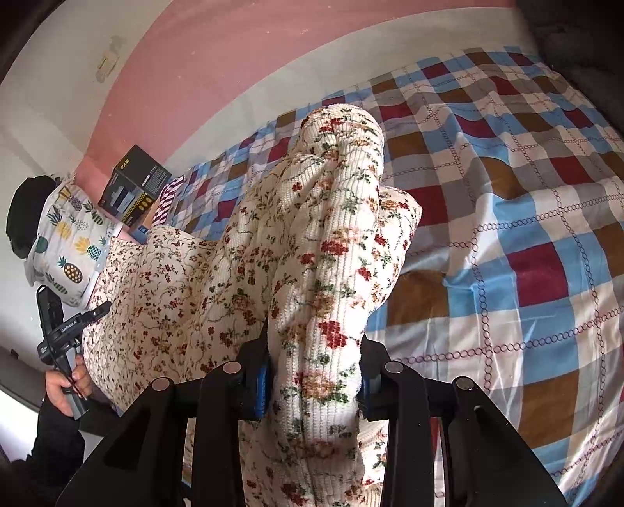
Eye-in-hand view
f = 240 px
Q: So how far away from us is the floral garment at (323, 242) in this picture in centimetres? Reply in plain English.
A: 9 centimeters or so.
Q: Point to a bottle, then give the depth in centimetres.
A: This image doesn't seem to have a bottle in it.
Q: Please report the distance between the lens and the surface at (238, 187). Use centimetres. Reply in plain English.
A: The camera is 61 centimeters from the surface at (238, 187).
